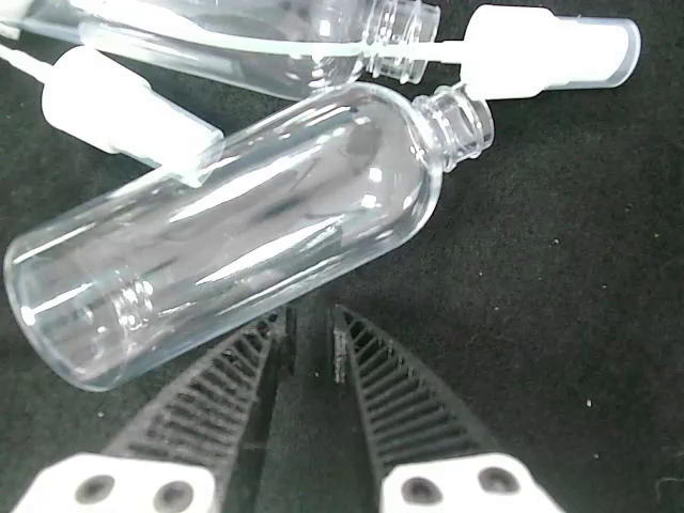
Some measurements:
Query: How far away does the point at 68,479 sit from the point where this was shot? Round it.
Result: Roughly 3 inches.
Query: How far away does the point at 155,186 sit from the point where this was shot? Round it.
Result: Roughly 5 inches.
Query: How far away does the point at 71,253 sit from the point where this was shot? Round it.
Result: Roughly 5 inches.
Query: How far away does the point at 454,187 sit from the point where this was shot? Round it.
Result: Roughly 6 inches.
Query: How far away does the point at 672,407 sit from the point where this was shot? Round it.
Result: Roughly 5 inches.
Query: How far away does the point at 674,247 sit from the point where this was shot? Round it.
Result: Roughly 6 inches.
